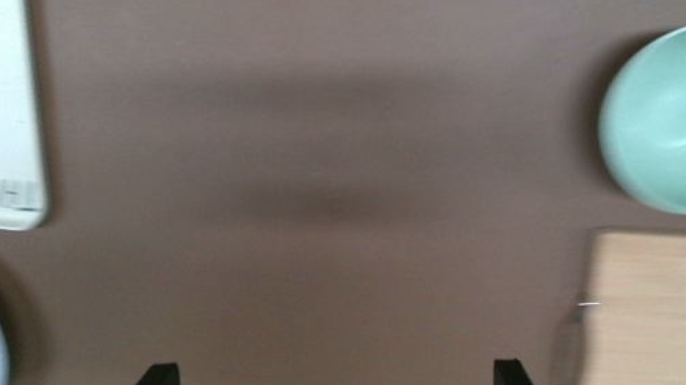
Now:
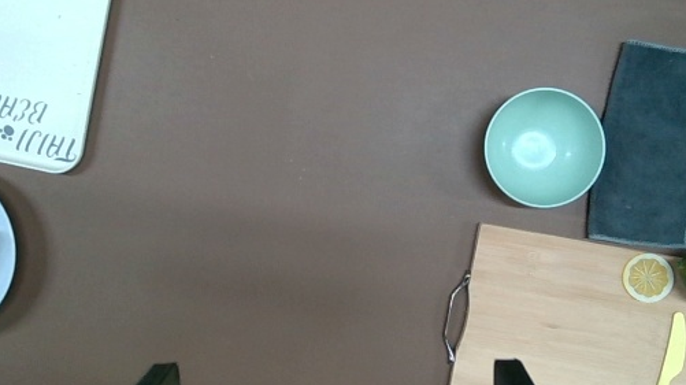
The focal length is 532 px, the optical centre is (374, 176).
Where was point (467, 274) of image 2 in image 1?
[583, 301]
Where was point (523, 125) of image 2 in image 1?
[665, 86]
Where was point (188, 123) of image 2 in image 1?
[168, 142]
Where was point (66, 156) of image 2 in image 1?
[30, 205]
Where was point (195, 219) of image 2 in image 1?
[205, 265]
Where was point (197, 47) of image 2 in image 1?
[156, 31]
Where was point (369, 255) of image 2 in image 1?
[442, 288]
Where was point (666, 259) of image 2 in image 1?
out of view
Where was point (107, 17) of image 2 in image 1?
[26, 7]
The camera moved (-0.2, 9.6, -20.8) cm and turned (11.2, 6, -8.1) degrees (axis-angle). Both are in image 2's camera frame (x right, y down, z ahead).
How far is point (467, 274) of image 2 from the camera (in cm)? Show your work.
Match in image 1: (583, 301)
Lens distortion: small
Corrected for the turn = (583, 301) rotated by (-11.2, -6, 8.1) degrees = (506, 437)
Shift in y = 437 - 274 = 163 px
Pixels from centre = 437 - 176 = 261 px
Depth = (focal length · move down - pixels from centre · move ahead) / shift = (532 · 9.6 - 261 · (-20.8)) / 163 = (5107.2 - (-5428.8)) / 163 = 10536 / 163 = 64.6 cm
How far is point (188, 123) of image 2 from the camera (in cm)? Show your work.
Match in image 1: (168, 142)
Lens distortion: small
Corrected for the turn = (168, 142) rotated by (-11.2, -6, 8.1) degrees = (101, 213)
Shift in y = 213 - 123 = 90 px
Pixels from centre = 213 - 176 = 37 px
Depth = (focal length · move down - pixels from centre · move ahead) / shift = (532 · 9.6 - 37 · (-20.8)) / 90 = (5107.2 - (-769.6)) / 90 = 5876.8 / 90 = 65.3 cm
